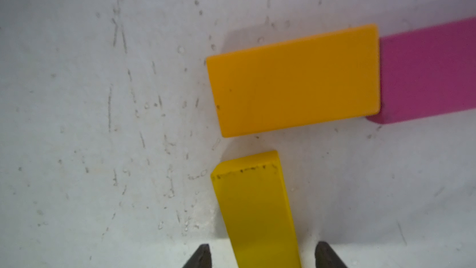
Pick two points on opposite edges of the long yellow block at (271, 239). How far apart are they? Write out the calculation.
Physical size ≈ 3.0 cm
Edge pixels: (232, 248), (296, 234)
Size in the image = √((296 - 232)² + (248 - 234)²) = 66 px
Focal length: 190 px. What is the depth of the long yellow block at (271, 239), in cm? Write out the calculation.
Distance from the camera = focal length × physical size / size in the image = 190 × 3.0 / 66 = 8.6 cm
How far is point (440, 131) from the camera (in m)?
0.086
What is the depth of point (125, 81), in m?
0.088
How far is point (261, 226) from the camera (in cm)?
8.6
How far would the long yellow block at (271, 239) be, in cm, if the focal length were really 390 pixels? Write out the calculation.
Distance from the camera = focal length × physical size / size in the image = 390 × 3.0 / 66 = 17.7 cm
